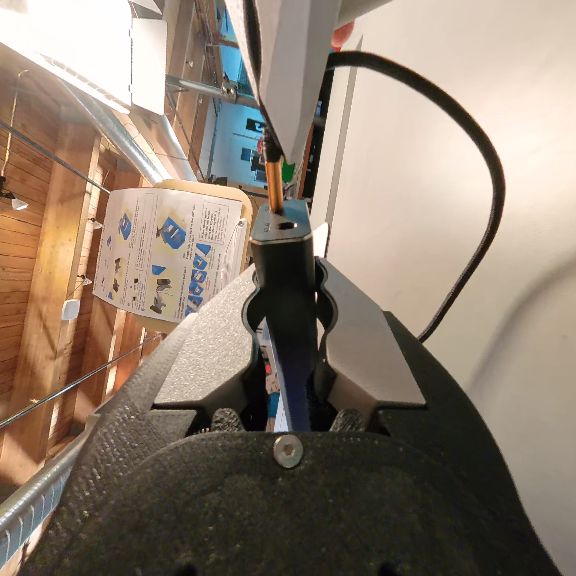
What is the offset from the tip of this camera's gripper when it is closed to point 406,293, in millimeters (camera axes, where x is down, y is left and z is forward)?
(20, -96, 44)

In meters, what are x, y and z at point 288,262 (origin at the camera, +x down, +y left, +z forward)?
(-0.010, 0.000, 0.093)

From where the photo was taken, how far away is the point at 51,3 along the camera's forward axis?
32.3 centimetres

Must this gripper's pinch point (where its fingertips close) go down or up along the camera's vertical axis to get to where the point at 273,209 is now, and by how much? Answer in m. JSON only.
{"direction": "up", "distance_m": 0.021}

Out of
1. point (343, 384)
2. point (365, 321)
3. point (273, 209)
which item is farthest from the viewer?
point (273, 209)

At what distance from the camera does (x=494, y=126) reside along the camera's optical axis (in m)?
0.143

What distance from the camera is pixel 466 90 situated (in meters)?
0.170

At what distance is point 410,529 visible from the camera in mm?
41

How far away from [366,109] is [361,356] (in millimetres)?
406

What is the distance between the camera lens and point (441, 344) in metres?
0.155

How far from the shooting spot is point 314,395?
12.2 centimetres

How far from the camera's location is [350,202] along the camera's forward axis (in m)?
0.352

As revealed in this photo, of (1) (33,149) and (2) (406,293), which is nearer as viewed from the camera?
(2) (406,293)

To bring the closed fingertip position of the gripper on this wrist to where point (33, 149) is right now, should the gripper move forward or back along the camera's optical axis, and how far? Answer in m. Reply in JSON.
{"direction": "forward", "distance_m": 2.441}

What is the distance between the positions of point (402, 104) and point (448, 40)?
59 millimetres

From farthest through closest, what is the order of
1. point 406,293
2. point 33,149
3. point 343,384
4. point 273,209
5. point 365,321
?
point 33,149
point 406,293
point 273,209
point 365,321
point 343,384

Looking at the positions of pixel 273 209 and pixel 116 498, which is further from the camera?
pixel 273 209

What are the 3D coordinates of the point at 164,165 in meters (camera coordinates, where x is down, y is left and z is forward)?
(-2.268, 2.290, 4.472)

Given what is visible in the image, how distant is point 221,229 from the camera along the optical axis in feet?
1.704

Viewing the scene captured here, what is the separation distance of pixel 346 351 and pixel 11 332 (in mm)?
4072

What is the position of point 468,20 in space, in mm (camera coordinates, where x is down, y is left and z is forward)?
(-199, -134, 179)

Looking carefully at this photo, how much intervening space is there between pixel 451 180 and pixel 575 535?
0.184 metres

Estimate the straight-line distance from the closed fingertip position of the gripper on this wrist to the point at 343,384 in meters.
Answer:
0.096

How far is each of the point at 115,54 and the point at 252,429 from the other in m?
0.747

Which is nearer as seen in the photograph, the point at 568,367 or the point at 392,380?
the point at 392,380

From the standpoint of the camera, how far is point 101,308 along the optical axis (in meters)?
4.074

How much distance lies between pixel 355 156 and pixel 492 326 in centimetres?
32.7
